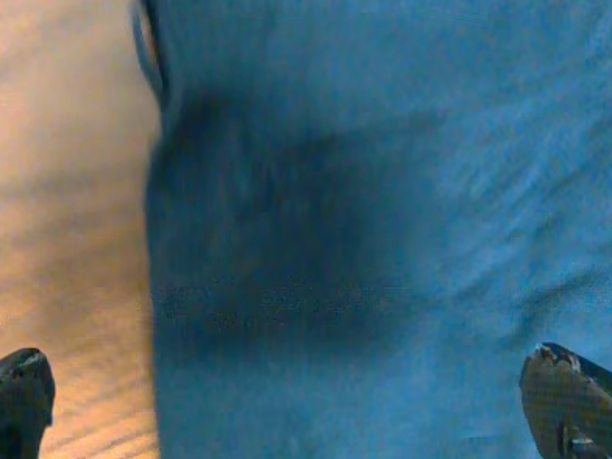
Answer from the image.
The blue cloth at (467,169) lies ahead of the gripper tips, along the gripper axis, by 10 centimetres.
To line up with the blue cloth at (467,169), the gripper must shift right.
